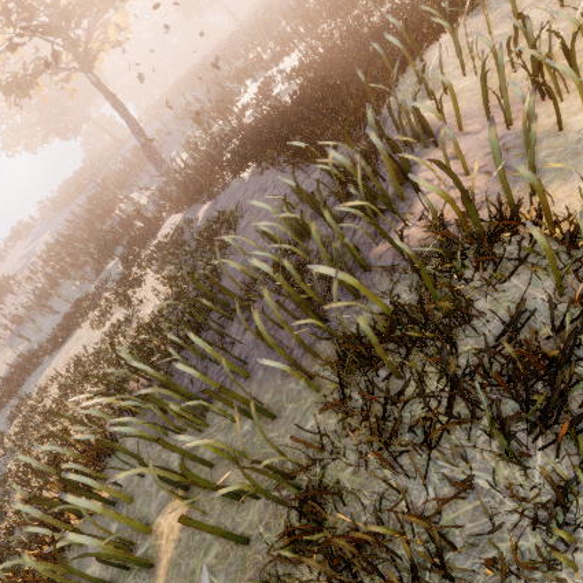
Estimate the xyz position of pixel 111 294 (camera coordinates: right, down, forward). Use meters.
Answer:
(-6.18, 0.10, 15.49)

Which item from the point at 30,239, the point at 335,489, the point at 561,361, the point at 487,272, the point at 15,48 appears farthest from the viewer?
the point at 30,239

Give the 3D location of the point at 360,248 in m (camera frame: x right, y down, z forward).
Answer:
(0.90, -0.55, 5.69)

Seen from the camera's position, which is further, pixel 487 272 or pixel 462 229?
pixel 462 229

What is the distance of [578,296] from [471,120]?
4.23m

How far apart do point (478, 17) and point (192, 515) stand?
1005 cm

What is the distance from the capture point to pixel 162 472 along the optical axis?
475 cm

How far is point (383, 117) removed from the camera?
8183mm

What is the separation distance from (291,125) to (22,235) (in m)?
46.6

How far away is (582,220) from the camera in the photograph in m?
3.05

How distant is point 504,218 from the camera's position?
165 inches

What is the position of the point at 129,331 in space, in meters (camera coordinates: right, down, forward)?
(-4.34, 1.07, 12.03)

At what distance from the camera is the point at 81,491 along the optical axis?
6.12 m

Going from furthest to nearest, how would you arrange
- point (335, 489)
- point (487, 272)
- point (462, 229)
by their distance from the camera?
point (462, 229)
point (487, 272)
point (335, 489)

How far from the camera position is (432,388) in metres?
3.52

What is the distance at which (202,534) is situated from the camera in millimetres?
4511

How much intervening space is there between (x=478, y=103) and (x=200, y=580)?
7235mm

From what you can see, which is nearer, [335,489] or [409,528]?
[409,528]

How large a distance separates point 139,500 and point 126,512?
262 mm

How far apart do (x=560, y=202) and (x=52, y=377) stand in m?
15.2

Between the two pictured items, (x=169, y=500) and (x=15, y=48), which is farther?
(x=15, y=48)

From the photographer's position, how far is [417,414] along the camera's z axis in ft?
11.3

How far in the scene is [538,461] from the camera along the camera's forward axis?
8.66 ft
